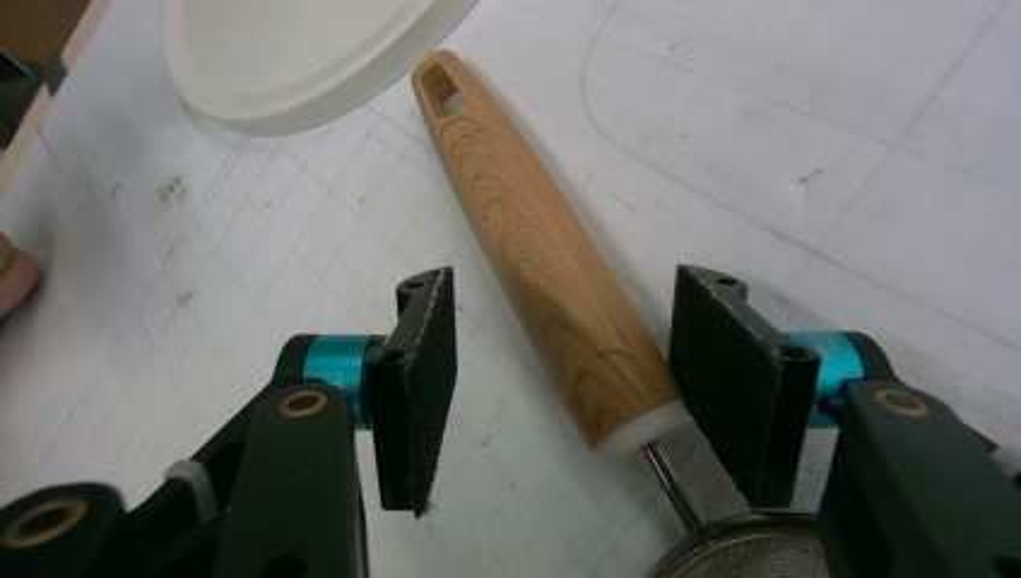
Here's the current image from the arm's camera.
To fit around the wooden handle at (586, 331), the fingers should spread 2 centimeters.
